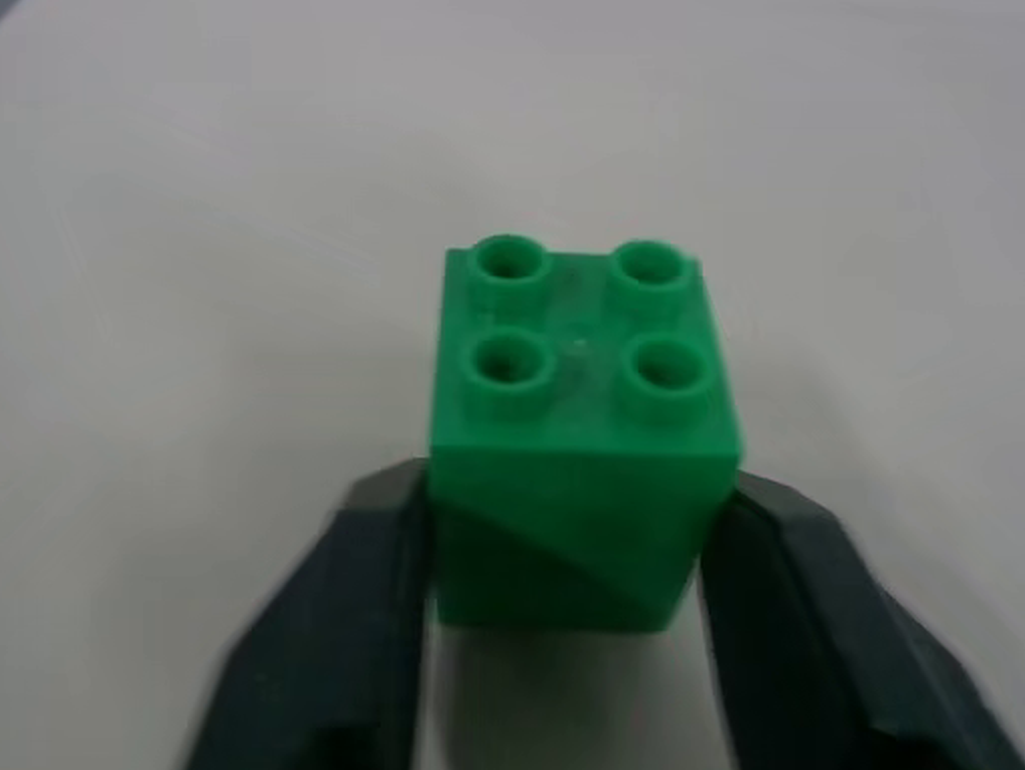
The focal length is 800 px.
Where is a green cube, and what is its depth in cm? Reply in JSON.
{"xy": [574, 426], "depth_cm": 8.3}
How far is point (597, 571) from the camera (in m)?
0.096
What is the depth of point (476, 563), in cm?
9.6
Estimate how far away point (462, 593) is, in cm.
10.1
